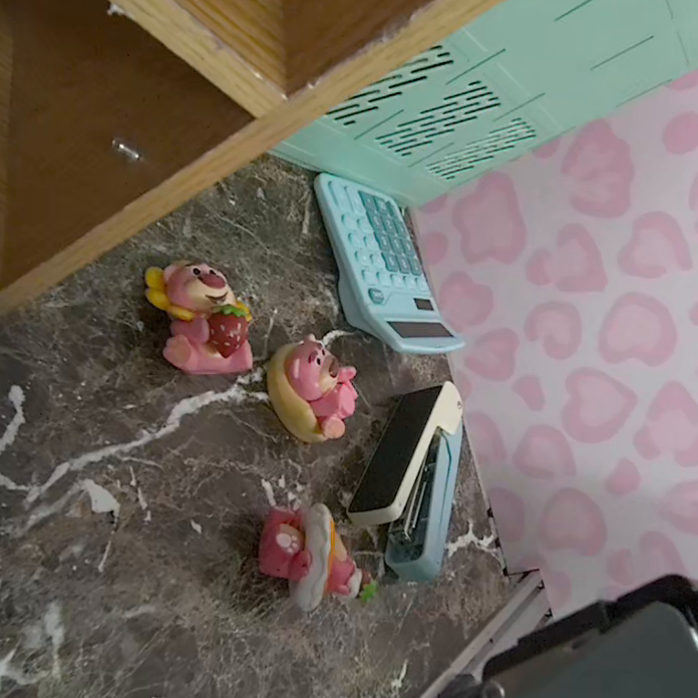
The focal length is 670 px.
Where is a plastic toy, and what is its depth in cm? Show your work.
Position in the image: (192, 292)
Endpoints: (196, 263), (202, 374)
Size in pixels = √((202 − 196)² + (374 − 263)²) = 111 px
Physical size ≈ 5.5 cm
Depth = focal length × physical size / size in pixels = 670 × 5.5 / 111 = 33.2 cm
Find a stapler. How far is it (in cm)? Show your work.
Position in the image: (405, 496)
Endpoints: (391, 569), (419, 391)
Size in pixels = √((419 − 391)² + (569 − 391)²) = 180 px
Physical size ≈ 13.2 cm
Depth = focal length × physical size / size in pixels = 670 × 13.2 / 180 = 49.1 cm
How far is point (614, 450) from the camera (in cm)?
69.0
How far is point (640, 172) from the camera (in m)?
0.642
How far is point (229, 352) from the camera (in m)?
0.343
